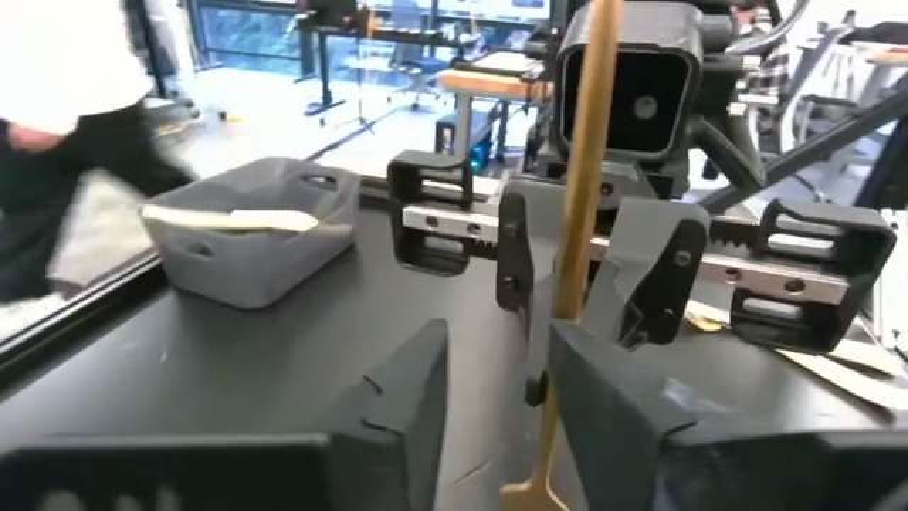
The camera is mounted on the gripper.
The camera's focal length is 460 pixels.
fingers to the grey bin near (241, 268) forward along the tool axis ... 28.8 cm.
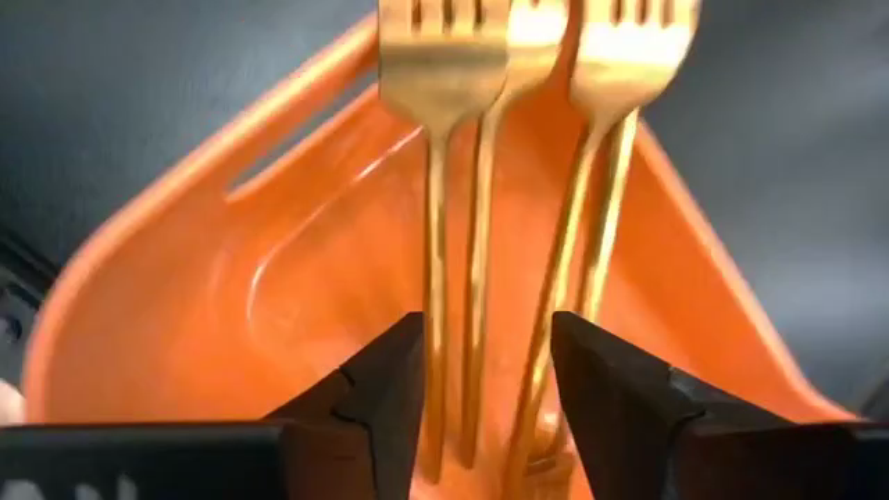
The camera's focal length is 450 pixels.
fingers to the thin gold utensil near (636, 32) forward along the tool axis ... 1.0 cm.
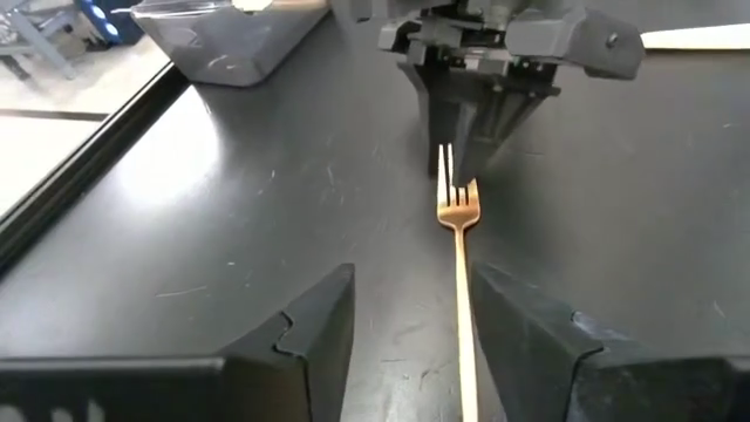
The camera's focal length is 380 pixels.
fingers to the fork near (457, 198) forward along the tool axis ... 13.9 cm.
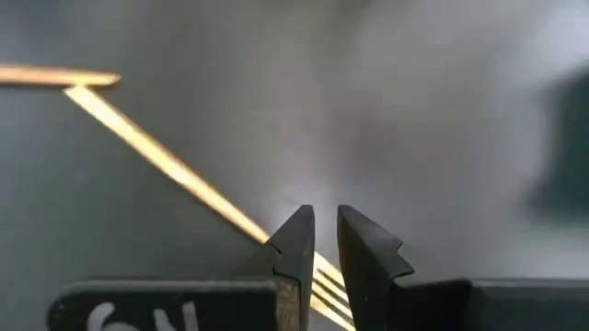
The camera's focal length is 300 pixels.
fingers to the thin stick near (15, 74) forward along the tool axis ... 7.7 cm.
